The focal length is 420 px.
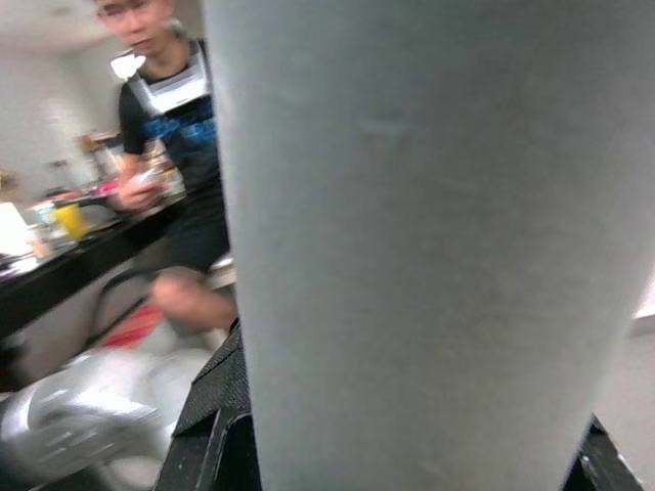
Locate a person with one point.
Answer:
[168,153]

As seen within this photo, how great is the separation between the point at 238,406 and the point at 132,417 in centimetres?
25.5

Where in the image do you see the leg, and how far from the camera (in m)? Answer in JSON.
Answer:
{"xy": [430, 234], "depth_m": 0.041}

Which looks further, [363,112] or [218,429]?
[218,429]

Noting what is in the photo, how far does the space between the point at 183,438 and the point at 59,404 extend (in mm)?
263

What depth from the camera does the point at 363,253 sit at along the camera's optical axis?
0.043 meters

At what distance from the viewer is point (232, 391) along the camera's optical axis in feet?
0.220

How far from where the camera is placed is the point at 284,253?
46 millimetres

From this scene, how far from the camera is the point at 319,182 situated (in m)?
0.041

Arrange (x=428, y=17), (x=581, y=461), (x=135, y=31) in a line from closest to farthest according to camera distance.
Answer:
1. (x=428, y=17)
2. (x=581, y=461)
3. (x=135, y=31)

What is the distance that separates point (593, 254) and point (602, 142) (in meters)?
0.012

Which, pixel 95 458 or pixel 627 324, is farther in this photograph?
pixel 95 458

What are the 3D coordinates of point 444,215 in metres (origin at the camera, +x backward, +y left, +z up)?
(-0.040, -0.012, 0.002)

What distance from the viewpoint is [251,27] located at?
38mm

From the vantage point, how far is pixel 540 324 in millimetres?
45

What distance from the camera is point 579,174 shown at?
39 millimetres

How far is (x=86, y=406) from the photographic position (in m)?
0.267

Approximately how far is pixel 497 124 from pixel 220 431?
5.6 cm

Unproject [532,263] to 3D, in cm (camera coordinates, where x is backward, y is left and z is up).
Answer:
(-4.2, -2.1, -0.3)
